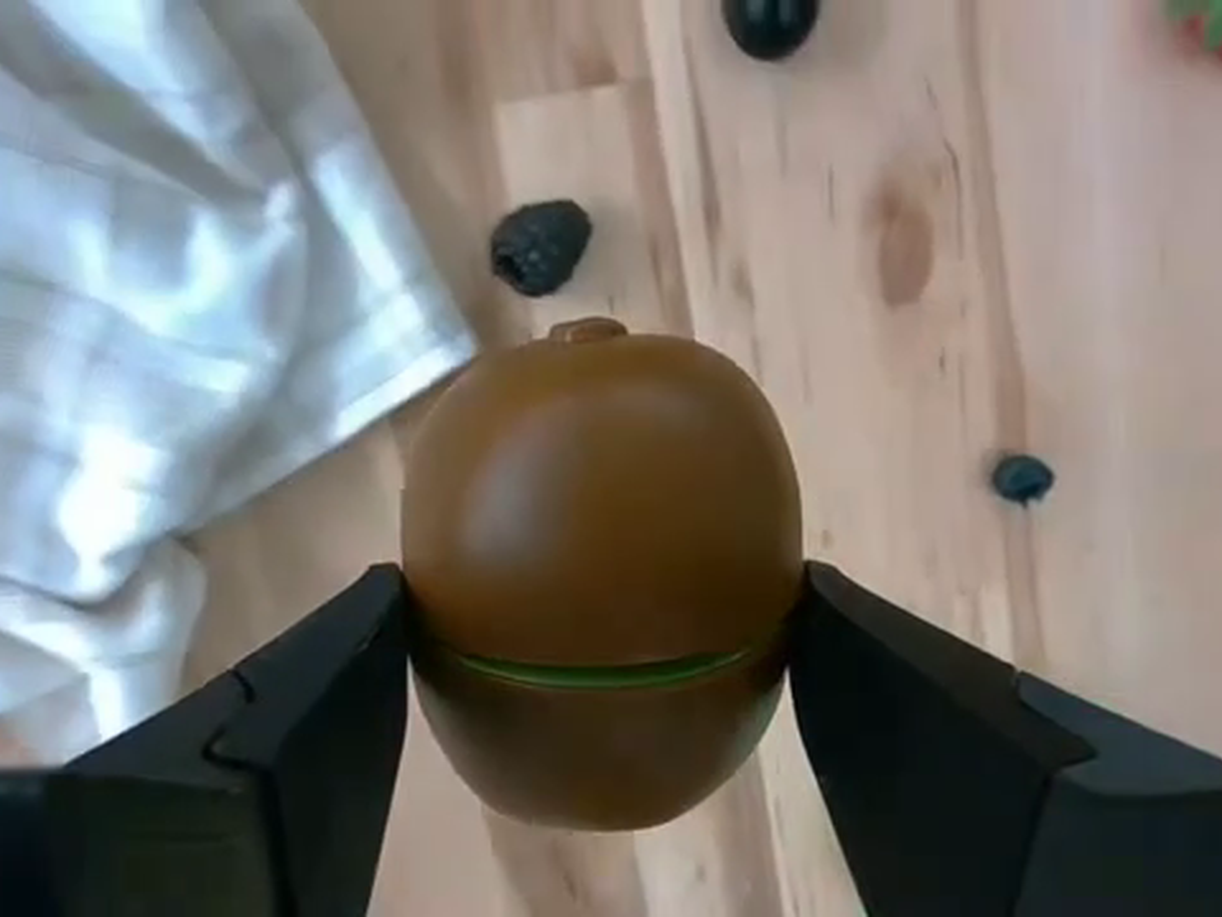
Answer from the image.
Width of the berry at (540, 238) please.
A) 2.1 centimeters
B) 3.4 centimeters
A
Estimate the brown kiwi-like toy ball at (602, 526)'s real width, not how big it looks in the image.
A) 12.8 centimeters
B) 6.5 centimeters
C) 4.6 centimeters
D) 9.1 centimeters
C
